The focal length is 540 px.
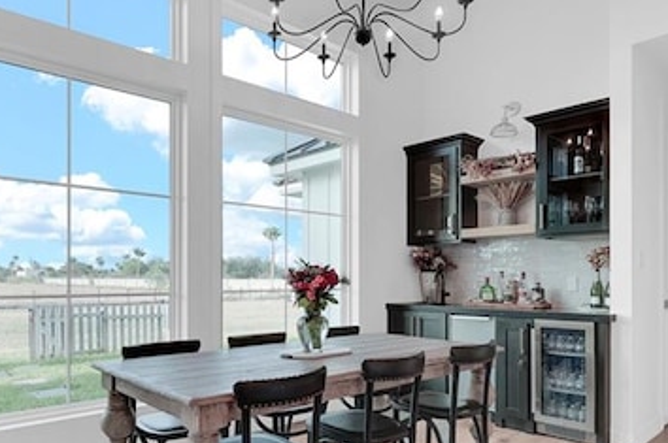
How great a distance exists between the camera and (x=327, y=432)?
8.38ft

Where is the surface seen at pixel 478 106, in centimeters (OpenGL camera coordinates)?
(126, 102, -530)

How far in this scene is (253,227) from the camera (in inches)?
162

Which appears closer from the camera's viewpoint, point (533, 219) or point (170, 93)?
point (170, 93)

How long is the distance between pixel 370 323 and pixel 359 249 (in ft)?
2.19

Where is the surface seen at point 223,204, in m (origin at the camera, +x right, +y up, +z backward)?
(-0.81, 0.12, -3.83)

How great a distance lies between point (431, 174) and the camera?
5218mm

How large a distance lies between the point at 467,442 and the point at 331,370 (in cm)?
197

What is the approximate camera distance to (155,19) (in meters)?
3.61

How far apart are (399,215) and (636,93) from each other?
197 cm

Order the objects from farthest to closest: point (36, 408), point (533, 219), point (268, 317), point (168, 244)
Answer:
point (533, 219)
point (268, 317)
point (168, 244)
point (36, 408)

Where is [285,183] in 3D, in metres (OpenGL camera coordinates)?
(-0.41, 0.29, -4.38)

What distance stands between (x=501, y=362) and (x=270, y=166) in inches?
92.8

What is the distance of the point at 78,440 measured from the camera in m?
2.88

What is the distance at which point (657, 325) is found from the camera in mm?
4457

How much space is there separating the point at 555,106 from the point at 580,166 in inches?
24.4

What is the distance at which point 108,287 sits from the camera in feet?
10.6

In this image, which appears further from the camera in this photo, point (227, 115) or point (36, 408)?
point (227, 115)

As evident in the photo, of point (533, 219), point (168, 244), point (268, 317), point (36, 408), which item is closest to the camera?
point (36, 408)

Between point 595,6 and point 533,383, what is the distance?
9.71 feet

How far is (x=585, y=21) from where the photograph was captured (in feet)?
15.7

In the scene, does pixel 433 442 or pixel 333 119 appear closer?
pixel 433 442

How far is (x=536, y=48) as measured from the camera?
5.03m
